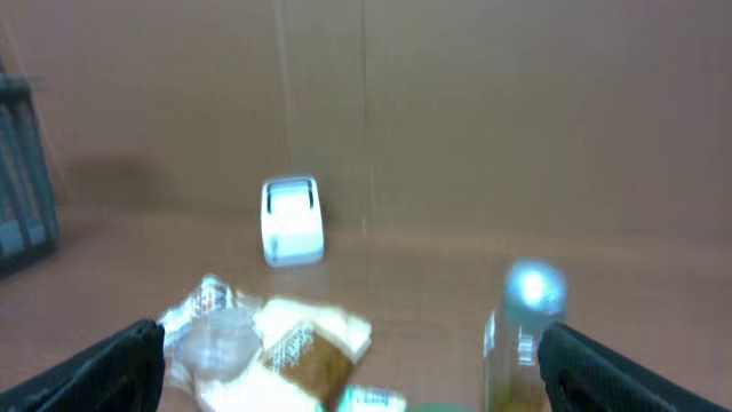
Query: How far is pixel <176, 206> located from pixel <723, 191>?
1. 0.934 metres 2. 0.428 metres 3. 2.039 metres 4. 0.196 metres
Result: 1
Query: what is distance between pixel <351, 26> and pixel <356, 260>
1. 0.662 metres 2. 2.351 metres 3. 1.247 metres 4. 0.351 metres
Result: 4
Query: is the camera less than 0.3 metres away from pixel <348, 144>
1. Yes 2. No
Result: 2
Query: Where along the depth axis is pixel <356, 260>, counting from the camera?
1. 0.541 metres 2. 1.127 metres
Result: 1
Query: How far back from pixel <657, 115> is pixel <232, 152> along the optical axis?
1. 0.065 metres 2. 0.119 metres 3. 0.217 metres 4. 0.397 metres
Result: 3
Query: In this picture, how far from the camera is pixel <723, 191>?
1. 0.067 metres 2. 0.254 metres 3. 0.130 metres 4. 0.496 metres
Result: 4
